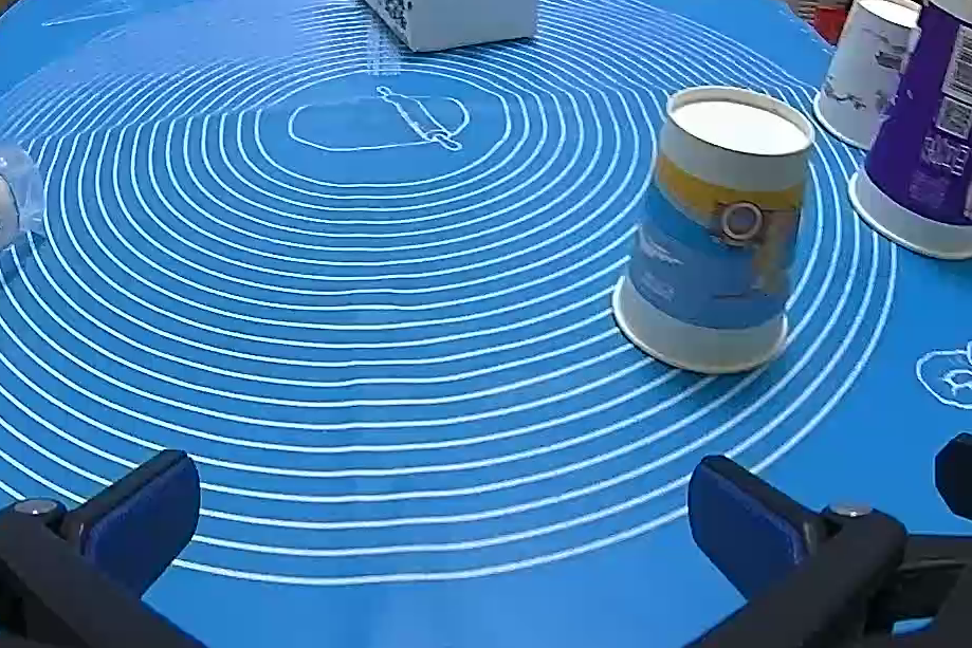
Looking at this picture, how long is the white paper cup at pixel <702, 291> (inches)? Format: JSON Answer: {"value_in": 3.9}
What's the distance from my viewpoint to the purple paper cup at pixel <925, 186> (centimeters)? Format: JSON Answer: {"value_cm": 31.5}
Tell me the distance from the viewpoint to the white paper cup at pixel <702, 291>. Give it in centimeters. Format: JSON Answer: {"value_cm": 25.5}
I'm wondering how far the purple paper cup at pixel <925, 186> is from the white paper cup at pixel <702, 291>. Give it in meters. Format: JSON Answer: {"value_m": 0.154}
